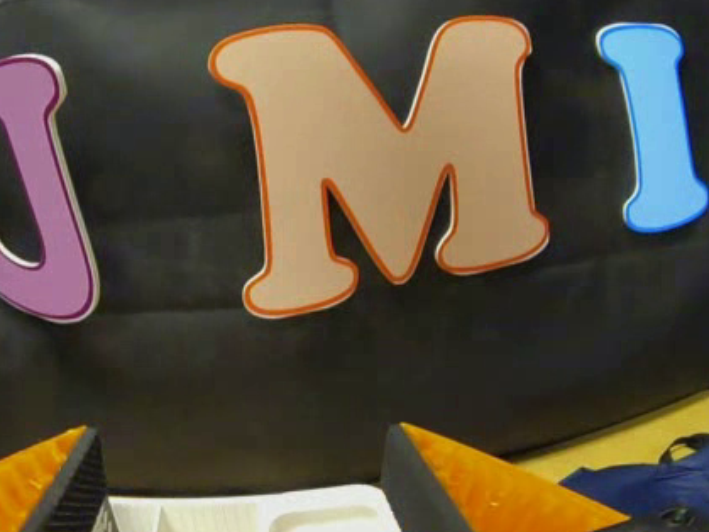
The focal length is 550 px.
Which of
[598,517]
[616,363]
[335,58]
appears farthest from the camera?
[616,363]

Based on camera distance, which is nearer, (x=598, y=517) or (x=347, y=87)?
(x=598, y=517)

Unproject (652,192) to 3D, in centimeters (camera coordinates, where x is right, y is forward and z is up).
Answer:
(40.2, 64.0, 9.3)

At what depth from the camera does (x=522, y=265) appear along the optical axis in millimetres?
624

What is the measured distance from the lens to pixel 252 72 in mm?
489

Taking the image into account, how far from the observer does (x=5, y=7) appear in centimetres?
44.1

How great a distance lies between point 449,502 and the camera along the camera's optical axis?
11.0 centimetres

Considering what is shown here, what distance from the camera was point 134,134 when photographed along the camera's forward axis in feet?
1.64

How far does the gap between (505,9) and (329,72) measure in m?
0.24

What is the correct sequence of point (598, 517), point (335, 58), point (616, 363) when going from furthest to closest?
point (616, 363) → point (335, 58) → point (598, 517)

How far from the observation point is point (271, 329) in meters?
0.57

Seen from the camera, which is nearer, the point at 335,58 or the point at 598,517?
the point at 598,517

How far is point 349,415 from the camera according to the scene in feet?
2.02

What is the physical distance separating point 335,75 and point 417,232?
203 millimetres

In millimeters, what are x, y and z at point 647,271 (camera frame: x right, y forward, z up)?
(410, 677, -22)

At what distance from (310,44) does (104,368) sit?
17.74 inches

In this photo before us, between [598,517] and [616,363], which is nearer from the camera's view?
[598,517]

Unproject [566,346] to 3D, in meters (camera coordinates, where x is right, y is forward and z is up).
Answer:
(0.278, 0.665, -0.123)

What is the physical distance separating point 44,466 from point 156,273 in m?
0.44

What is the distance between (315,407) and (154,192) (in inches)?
12.81

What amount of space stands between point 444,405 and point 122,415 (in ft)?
1.24

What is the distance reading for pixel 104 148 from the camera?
19.48 inches

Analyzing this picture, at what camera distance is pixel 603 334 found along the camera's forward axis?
0.68 metres
